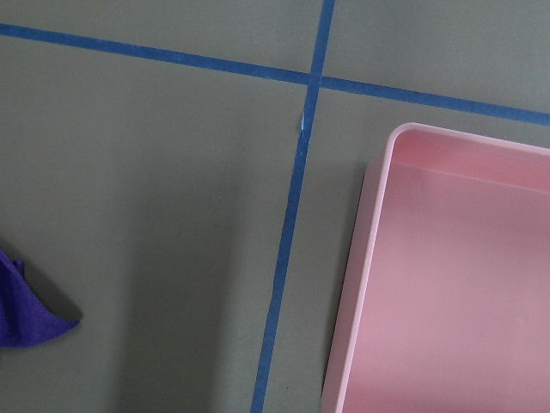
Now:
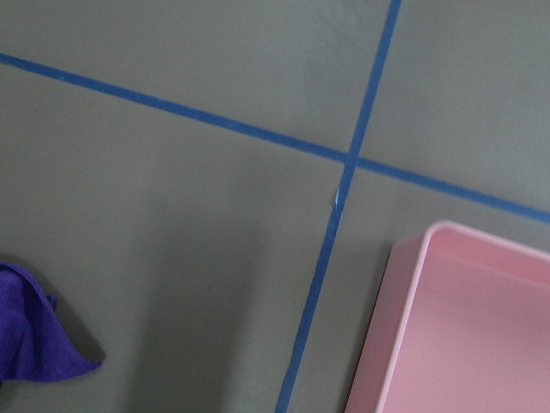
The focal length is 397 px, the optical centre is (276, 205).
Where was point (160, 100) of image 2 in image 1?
[100, 40]
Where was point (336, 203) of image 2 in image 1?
[302, 128]
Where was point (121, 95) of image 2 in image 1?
[58, 40]
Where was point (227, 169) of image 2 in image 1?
[181, 107]
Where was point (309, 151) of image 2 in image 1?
[267, 76]
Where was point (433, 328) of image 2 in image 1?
[417, 247]
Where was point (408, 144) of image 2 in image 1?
[374, 54]
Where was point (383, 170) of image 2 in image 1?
[349, 87]
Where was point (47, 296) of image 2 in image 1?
[12, 261]
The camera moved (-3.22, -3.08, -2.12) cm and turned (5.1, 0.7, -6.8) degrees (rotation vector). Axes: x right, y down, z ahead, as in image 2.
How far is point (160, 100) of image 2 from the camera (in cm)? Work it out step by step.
Match in image 1: (100, 40)
Lens distortion: small
Corrected for the turn = (100, 40) rotated by (-5.1, -0.7, 6.8) degrees = (118, 60)
Parallax in x = 118 - 160 = -42 px
Pixels from centre = 118 - 276 = -158 px
Depth = (focal length × move right - pixels from centre × move ahead) / parallax = (397 × (-3.22) - (-158) × (-2.12)) / (-42) = (-1278.34 - 334.96) / (-42) = -1613.3 / (-42) = 38.4 cm
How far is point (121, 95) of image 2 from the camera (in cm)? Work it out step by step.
Match in image 1: (58, 40)
Lens distortion: small
Corrected for the turn = (58, 40) rotated by (-5.1, -0.7, 6.8) degrees = (78, 55)
Parallax in x = 78 - 121 = -43 px
Pixels from centre = 78 - 276 = -198 px
Depth = (focal length × move right - pixels from centre × move ahead) / parallax = (397 × (-3.22) - (-198) × (-2.12)) / (-43) = (-1278.34 - 419.76) / (-43) = -1698.1 / (-43) = 39.5 cm
